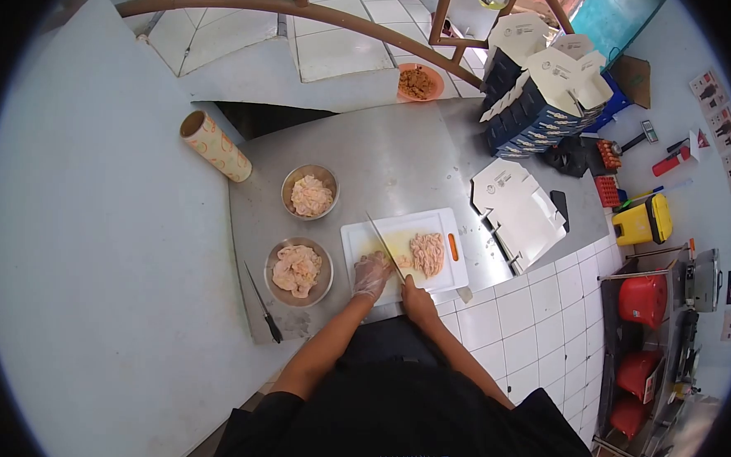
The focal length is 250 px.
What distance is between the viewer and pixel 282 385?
34.2cm

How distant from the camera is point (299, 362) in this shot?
397mm

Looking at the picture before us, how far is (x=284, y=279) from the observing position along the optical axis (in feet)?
2.241

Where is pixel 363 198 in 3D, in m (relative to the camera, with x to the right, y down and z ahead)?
(-0.005, -0.094, 0.791)

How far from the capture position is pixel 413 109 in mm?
875

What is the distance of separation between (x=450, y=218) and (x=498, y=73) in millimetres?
542

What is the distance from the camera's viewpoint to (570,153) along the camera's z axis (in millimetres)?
765

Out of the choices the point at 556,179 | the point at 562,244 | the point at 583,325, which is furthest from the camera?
the point at 583,325

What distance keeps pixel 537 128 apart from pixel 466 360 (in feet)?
2.259

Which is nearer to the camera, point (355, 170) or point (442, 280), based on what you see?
point (442, 280)

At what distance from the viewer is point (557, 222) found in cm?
72.8

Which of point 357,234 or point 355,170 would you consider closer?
point 357,234

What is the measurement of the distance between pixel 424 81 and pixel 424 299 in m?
0.790

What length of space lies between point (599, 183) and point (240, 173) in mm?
2755

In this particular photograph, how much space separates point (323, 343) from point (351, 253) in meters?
0.324

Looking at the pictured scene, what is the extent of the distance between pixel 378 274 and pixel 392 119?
0.579 metres

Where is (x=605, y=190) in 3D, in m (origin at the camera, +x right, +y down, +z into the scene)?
(2.295, -0.395, 1.580)

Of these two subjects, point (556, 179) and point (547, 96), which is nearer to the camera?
point (547, 96)

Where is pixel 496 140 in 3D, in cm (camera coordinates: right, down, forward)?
(43.8, -30.0, 73.8)

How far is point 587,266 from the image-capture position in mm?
1505

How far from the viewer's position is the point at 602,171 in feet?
5.309

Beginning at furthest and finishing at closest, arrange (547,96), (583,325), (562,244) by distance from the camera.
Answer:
(583,325)
(562,244)
(547,96)

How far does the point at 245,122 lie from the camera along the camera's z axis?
1.099 m
